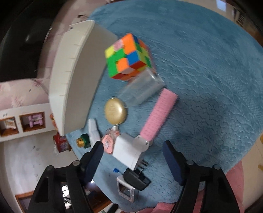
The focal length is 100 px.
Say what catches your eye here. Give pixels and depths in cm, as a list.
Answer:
- white charger [127,152]: 16.6 cm

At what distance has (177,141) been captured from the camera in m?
0.139

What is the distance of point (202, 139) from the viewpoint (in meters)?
0.116

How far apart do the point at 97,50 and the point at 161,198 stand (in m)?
0.339

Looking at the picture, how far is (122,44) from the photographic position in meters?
0.114

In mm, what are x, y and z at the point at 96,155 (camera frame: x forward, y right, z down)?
(93, -36, 40)

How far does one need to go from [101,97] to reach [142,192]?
25.4 cm

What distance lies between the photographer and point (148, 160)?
17.4cm

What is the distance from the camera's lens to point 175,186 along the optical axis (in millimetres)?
145

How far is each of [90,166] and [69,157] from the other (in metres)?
2.436

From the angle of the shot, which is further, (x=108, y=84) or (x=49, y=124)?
(x=49, y=124)

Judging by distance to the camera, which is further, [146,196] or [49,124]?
[49,124]

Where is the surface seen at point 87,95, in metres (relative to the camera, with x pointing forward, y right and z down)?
(0.221, -0.108, -0.049)

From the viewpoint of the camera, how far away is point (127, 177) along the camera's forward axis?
184mm

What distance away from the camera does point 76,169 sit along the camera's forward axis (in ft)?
0.212

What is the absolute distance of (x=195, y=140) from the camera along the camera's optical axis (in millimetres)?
123

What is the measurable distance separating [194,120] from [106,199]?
239.3 centimetres

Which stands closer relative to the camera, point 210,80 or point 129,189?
point 210,80
